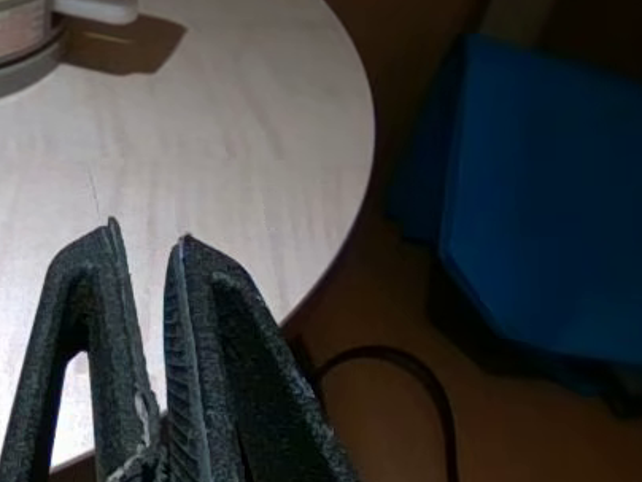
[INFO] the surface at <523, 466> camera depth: 0.76 m
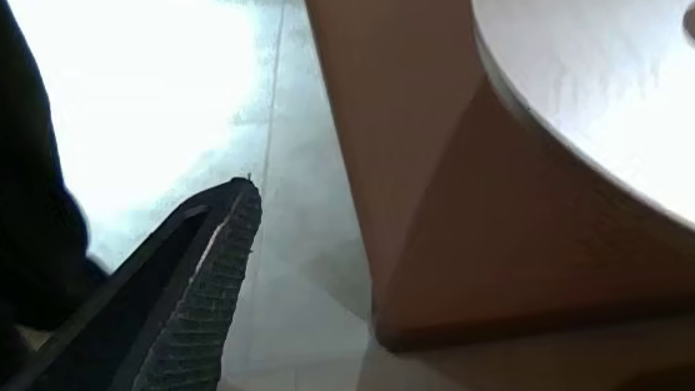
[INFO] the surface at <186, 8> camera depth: 2.05 m
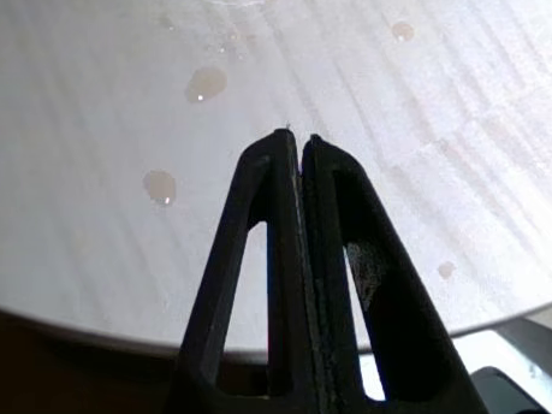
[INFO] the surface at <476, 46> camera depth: 0.32 m
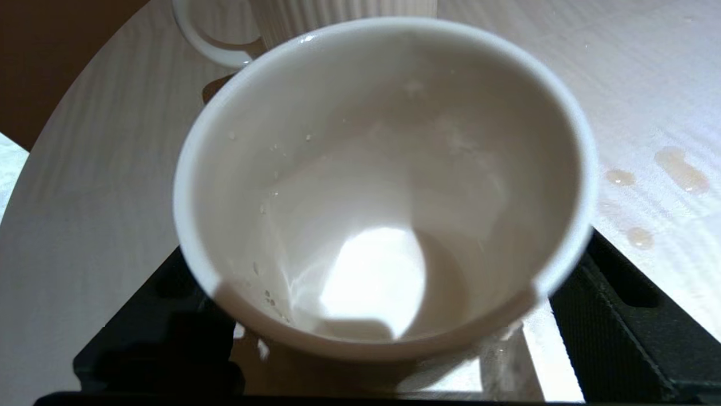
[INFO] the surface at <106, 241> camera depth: 0.19 m
